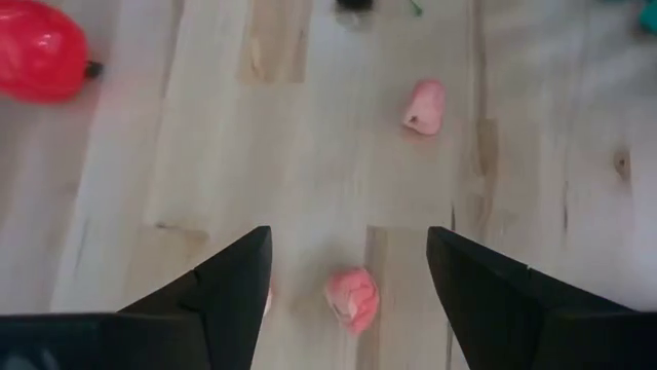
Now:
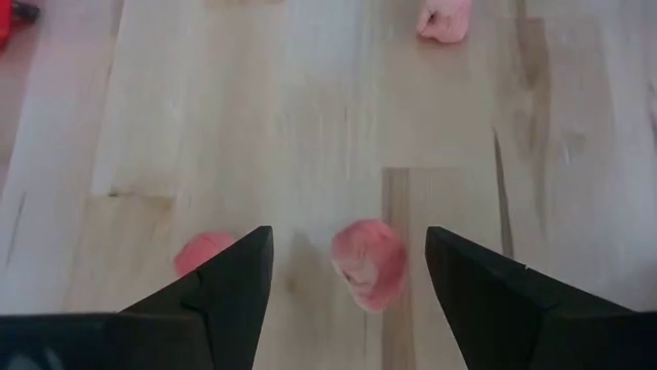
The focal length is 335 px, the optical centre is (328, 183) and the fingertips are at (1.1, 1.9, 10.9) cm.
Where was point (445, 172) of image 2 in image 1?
[413, 234]
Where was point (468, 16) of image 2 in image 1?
[441, 115]
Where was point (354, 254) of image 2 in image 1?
[342, 295]
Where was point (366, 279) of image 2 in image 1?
[349, 312]
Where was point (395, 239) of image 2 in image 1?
[371, 287]
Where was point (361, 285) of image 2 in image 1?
[345, 316]
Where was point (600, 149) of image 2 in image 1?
[525, 227]
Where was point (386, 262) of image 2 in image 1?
[363, 302]
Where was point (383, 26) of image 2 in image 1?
[378, 114]
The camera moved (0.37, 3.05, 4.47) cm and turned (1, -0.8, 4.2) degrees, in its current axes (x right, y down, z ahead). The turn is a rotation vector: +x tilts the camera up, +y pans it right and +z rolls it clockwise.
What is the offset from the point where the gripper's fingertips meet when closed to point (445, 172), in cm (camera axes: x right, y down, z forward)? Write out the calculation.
Match in image 1: (413, 234)
Lens distortion: small
Without the rotation = (413, 234) rotated by (-1, 0.8, -4.2) degrees = (422, 234)
Parallax in y = 234 − 172 = 62 px
Pixels from centre = 234 − 183 = 51 px
Depth = (focal length × move down − pixels from centre × move ahead) / parallax = (335 × 3.05 − 51 × 4.47) / 62 = (1021.75 − 227.97) / 62 = 793.78 / 62 = 12.8 cm
Right of the camera = (x − centre x) × depth / focal length = (445 − 328) × 12.8 / 335 = 4.5 cm
Down from the camera = (y − centre y) × depth / focal length = (172 − 183) × 12.8 / 335 = -0.4 cm
Offset = (right, down, depth) − fingertips = (4.5, -0.4, 12.8) − (1.1, 1.9, 10.9) = (3.4, -2.3, 1.9) cm
Would closing now pinch that exact spot? no
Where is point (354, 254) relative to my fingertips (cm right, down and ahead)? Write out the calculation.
Match in image 1: (342, 295)
Lens distortion: small
Without the rotation = (342, 295) rotated by (-1, 0.8, -4.2) degrees = (355, 300)
Parallax in y = 300 − 254 = 46 px
Pixels from centre = 300 − 183 = 117 px
Depth = (focal length × move down − pixels from centre × move ahead) / parallax = (335 × 3.05 − 117 × 4.47) / 46 = (1021.75 − 522.99) / 46 = 498.76 / 46 = 10.8 cm
Right of the camera = (x − centre x) × depth / focal length = (354 − 328) × 10.8 / 335 = 0.8 cm
Down from the camera = (y − centre y) × depth / focal length = (254 − 183) × 10.8 / 335 = 2.3 cm
Offset = (right, down, depth) − fingertips = (0.8, 2.3, 10.8) − (1.1, 1.9, 10.9) = (-0.3, 0.4, -0.1) cm
Would closing now pinch that exact spot? yes
